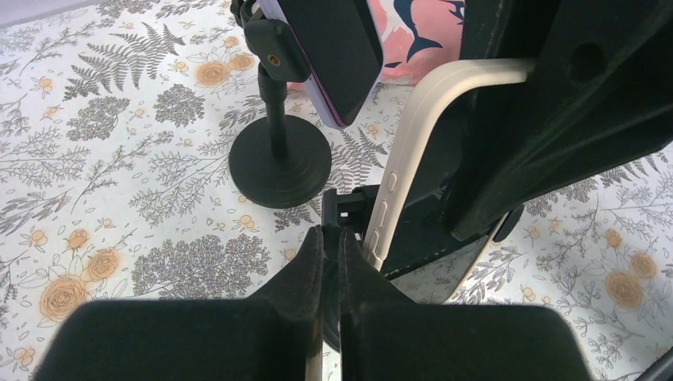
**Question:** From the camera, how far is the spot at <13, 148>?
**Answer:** Approximately 36.7 cm

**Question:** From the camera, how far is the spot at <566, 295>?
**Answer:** Approximately 35.2 cm

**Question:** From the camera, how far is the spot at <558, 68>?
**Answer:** Approximately 8.5 cm

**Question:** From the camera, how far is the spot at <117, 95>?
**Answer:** Approximately 40.3 cm

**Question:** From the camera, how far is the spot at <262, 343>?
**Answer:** Approximately 3.6 cm

